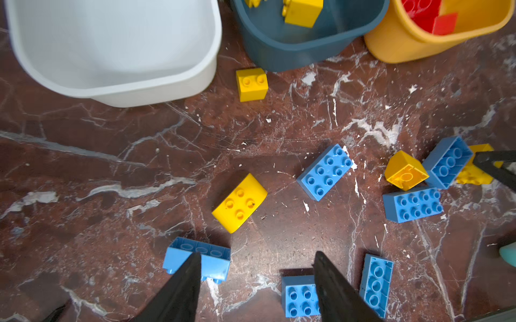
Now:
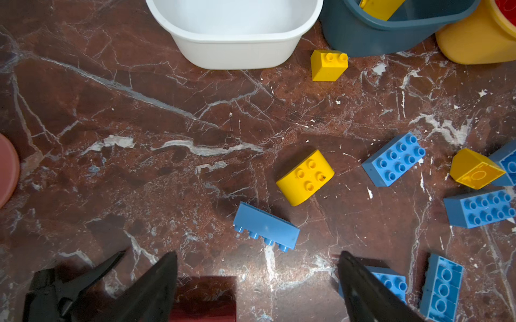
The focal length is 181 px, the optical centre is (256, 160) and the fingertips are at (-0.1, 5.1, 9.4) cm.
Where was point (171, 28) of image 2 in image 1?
[63, 91]
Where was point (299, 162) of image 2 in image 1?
[231, 189]
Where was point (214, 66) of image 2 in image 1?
[130, 105]
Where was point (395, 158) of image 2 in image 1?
[323, 173]
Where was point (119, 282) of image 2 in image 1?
out of view
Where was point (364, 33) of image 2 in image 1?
[276, 55]
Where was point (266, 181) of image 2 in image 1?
[202, 212]
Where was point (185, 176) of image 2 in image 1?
[117, 221]
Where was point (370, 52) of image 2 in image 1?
[295, 66]
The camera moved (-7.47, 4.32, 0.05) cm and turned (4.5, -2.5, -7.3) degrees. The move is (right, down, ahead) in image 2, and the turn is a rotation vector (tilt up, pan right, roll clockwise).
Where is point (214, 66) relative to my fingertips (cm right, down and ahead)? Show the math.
Match in image 1: (130, 105)
Lens distortion: small
Without the rotation = (130, 105) rotated by (-4.5, 2.5, 7.3) degrees = (151, 107)
Parallax in x = 151 − 214 = -63 px
Pixels from centre = 151 − 256 = -105 px
Depth = (focal length × move right − pixels from centre × move ahead) ÷ parallax = (181 × (-7.47) − (-105) × 0.05) ÷ (-63) = (-1352.07 − (-5.25)) ÷ (-63) = -1346.82 ÷ (-63) = 21.4 cm
Right of the camera ≈ -5.0 cm
Down from the camera ≈ -10.3 cm
From the fingertips = (right, down, depth) − fingertips = (-5.0, -10.3, 21.4) − (-0.1, 5.1, 9.4) = (-4.9, -15.4, 12.0) cm
Between the fingers? no
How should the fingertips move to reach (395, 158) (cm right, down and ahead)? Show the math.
Match in image 1: (323, 173)
Lens distortion: small
Without the rotation = (323, 173) rotated by (-4.5, 2.5, 7.3) degrees = (330, 197)
Parallax in x = 330 − 395 = -65 px
Pixels from centre = 330 − 256 = 74 px
Depth = (focal length × move right − pixels from centre × move ahead) ÷ parallax = (181 × (-7.47) − 74 × 0.05) ÷ (-65) = (-1352.07 − 3.7) ÷ (-65) = -1355.77 ÷ (-65) = 20.9 cm
Right of the camera = (x − centre x) × depth ÷ focal length = (395 − 256) × 20.9 ÷ 181 = 16.1 cm
Down from the camera = (y − centre y) × depth ÷ focal length = (158 − 160) × 20.9 ÷ 181 = -0.2 cm
From the fingertips = (right, down, depth) − fingertips = (16.1, -0.2, 20.9) − (-0.1, 5.1, 9.4) = (16.2, -5.3, 11.5) cm
Between the fingers? no
